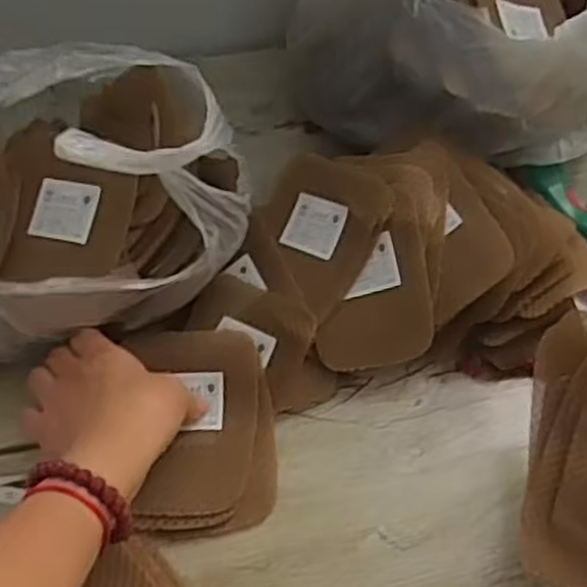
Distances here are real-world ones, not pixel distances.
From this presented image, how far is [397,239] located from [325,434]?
14.6cm

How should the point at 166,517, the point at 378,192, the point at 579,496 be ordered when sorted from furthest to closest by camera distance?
the point at 378,192 > the point at 166,517 > the point at 579,496

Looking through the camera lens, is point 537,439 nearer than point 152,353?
Yes

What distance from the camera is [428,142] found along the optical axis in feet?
1.895

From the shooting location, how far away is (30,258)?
1.737 ft

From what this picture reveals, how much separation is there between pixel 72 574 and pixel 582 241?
0.410 meters

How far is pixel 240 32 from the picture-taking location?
2.790 ft

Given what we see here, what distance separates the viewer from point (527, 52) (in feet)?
1.711

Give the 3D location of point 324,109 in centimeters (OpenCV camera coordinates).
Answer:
(2.8, -16.3, 68.3)

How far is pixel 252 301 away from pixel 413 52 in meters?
0.223

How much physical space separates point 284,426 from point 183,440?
69 millimetres

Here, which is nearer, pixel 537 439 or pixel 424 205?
pixel 537 439

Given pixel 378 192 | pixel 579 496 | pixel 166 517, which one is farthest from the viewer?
pixel 378 192

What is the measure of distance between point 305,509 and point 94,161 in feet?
0.826

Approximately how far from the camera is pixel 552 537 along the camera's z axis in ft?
1.441

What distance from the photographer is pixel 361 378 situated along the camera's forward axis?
1.789 feet

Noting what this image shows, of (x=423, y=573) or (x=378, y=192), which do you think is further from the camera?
(x=378, y=192)

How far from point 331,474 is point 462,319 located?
143mm

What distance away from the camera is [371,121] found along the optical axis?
2.063 ft

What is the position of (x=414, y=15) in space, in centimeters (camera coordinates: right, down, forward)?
(9.0, -20.3, 55.8)

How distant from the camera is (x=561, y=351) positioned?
1.482ft

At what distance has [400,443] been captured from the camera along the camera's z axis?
0.526 m

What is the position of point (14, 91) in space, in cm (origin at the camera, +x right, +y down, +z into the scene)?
(-14.2, -10.3, 41.2)
